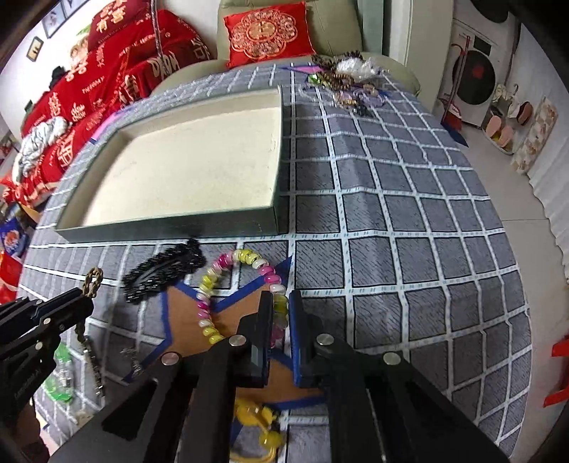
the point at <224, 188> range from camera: 0.193 meters
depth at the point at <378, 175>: 0.185 meters
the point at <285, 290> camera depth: 0.133 meters
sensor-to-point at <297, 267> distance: 0.153 meters
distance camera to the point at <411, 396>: 0.049 meters
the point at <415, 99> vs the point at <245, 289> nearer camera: the point at <245, 289>
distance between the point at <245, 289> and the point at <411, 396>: 0.122 meters
